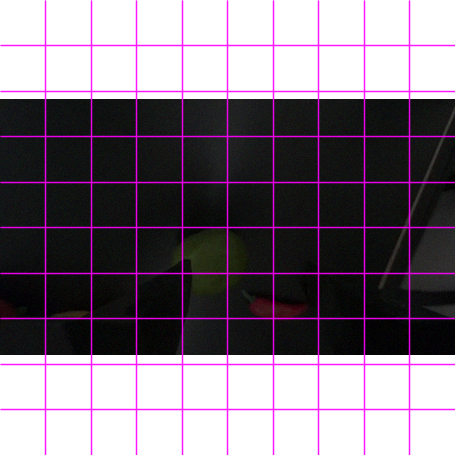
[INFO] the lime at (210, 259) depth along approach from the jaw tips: 3 cm
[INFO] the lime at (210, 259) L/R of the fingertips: left
